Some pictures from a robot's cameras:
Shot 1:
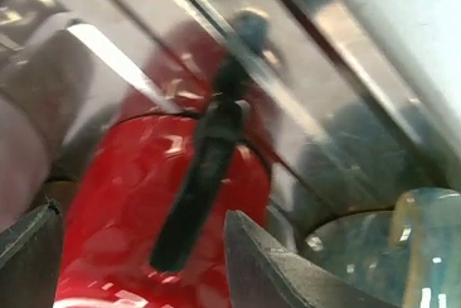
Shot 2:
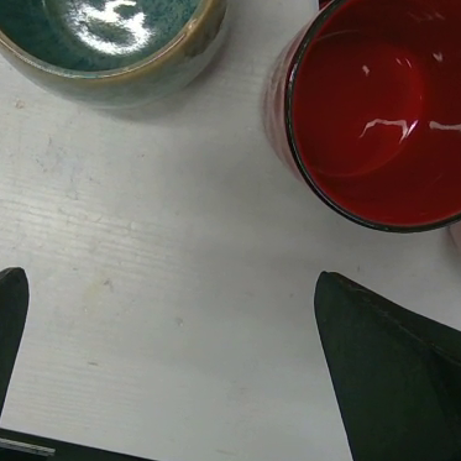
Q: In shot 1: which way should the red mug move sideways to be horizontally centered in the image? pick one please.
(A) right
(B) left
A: A
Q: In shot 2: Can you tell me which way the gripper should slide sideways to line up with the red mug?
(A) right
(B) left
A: A
